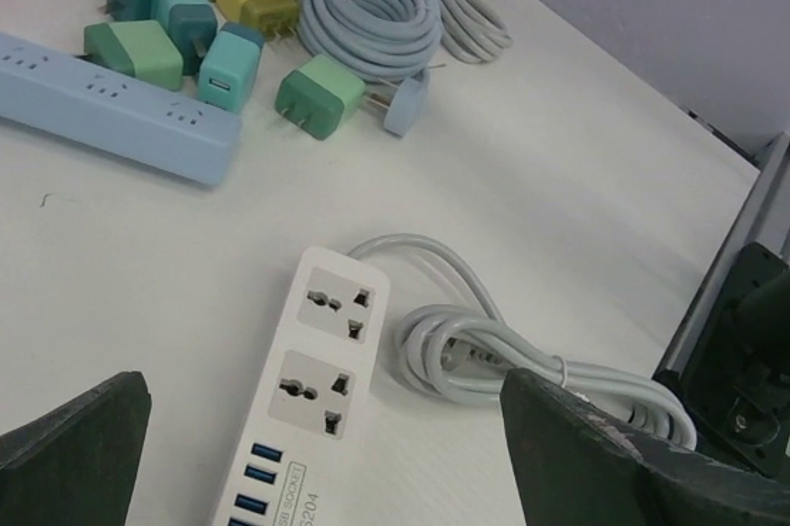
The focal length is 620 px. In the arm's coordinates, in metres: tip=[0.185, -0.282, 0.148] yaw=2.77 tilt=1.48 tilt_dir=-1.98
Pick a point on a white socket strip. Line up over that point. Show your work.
White socket strip: at (326, 317)
Where the gripper would land: (245, 506)
Offset right in the picture ≈ 0.033 m
Offset up in the picture ≈ 0.090 m
Picture right, in the arm's axes = (cos(yaw), sin(yaw)) = (cos(2.77), sin(2.77)) = (-0.932, 0.363)
Picture up, in the arm's axes = (-sin(yaw), cos(yaw)) = (-0.363, -0.932)
Move = offset right × picture right + offset up × picture up = 0.033 × (-0.932, 0.363) + 0.090 × (-0.363, -0.932) = (-0.063, -0.072) m
Goal = tip + move = (0.185, -0.282) + (-0.063, -0.072) = (0.122, -0.354) m
Length of the move = √((-0.063)² + (-0.072)²) = 0.096 m
Lined up before the move (within 0.02 m)? 0.096 ≥ 0.02, so no
